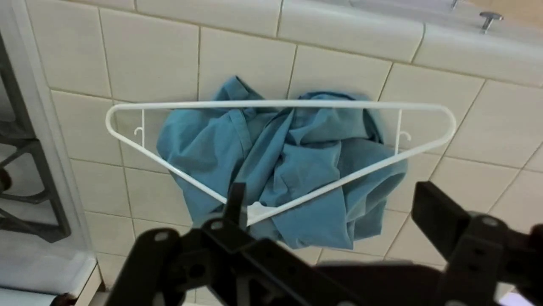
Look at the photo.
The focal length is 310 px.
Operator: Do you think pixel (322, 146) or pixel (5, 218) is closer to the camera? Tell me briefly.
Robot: Going with pixel (322, 146).
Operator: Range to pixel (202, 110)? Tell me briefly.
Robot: 15.3 inches or so.
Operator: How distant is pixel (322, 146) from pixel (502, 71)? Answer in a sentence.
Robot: That's roughly 8.6 inches.
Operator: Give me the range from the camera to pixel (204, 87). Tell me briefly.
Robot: About 15.3 inches.
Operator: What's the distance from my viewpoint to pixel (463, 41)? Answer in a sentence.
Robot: It's 13.2 inches away.
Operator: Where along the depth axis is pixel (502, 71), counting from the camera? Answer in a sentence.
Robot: The depth is 13.7 inches.
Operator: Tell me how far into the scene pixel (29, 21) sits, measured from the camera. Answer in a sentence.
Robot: I'd estimate 14.1 inches.
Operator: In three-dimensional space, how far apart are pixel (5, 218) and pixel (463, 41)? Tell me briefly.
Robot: ~30.2 inches
